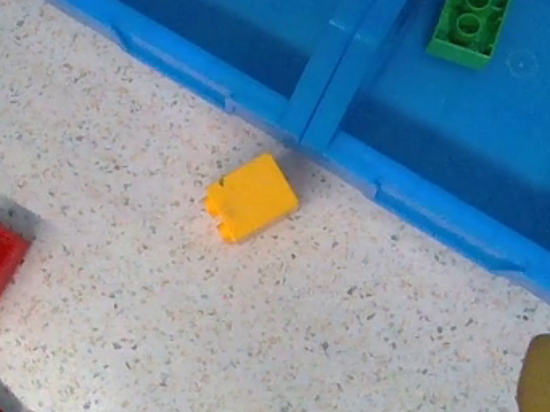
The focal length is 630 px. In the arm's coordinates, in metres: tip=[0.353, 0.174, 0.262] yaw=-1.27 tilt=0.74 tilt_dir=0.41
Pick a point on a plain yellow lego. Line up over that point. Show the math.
Plain yellow lego: at (253, 197)
Where the gripper would land: (251, 328)
Error right in the image ≈ 0.004 m
Error up in the image ≈ 0.065 m
Image right, in the arm's axes = (cos(yaw), sin(yaw)) = (cos(-1.27), sin(-1.27)) = (0.296, -0.955)
Image up, in the arm's axes = (-sin(yaw), cos(yaw)) = (0.955, 0.296)
Move = error right * image right + error up * image up = 0.004 * (0.296, -0.955) + 0.065 * (0.955, 0.296) = (0.063, 0.015) m
Target = tip + move = (0.353, 0.174) + (0.063, 0.015) = (0.416, 0.189) m
Distance to move = sqrt(0.063^2 + 0.015^2) = 0.065 m
Already lined up (within 0.02 m)? 0.065 >= 0.02, so no
